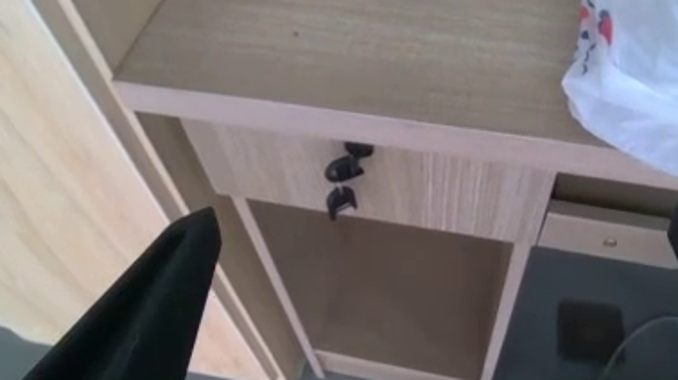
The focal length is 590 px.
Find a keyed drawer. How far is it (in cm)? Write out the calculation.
Pixel: (456, 194)
Edge pixels: (198, 152), (544, 209)
Size in the image = √((544 - 198)² + (209 - 152)²) = 351 px
Physical size ≈ 26.7 cm
Depth = focal length × physical size / size in the image = 590 × 26.7 / 351 = 44.9 cm
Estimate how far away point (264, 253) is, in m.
0.623
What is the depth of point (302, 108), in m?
0.376
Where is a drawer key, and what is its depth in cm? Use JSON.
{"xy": [341, 169], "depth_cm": 40.5}
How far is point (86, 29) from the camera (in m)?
0.363
